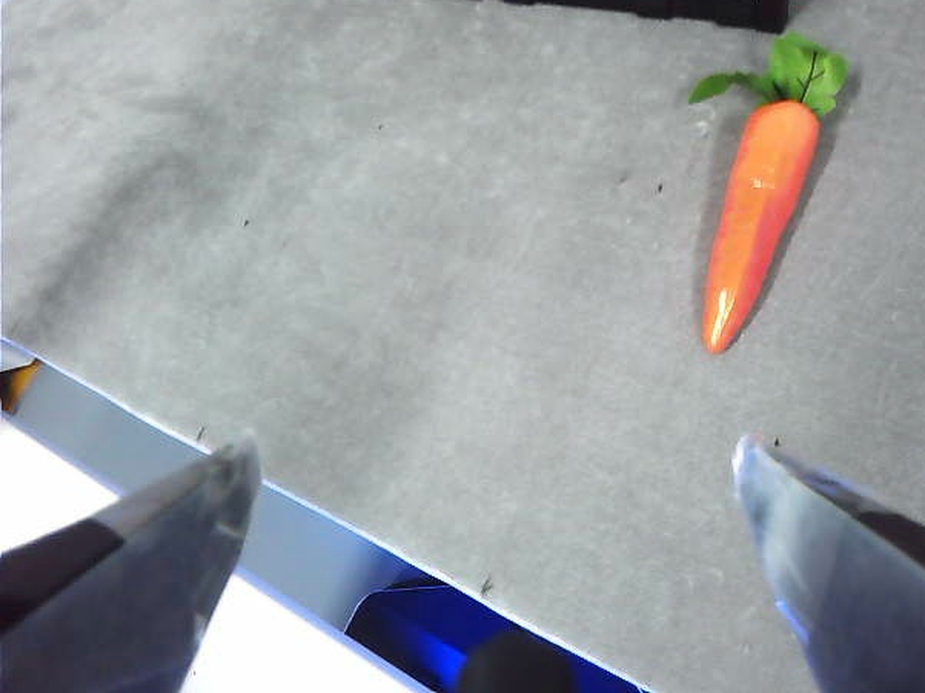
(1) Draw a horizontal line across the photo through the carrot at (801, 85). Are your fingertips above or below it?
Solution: Below.
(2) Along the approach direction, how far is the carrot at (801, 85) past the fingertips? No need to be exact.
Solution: 29 cm.
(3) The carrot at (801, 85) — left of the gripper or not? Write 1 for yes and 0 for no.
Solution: 0
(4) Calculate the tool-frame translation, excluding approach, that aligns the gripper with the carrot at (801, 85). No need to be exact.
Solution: Right: 16 cm, then up: 6 cm.
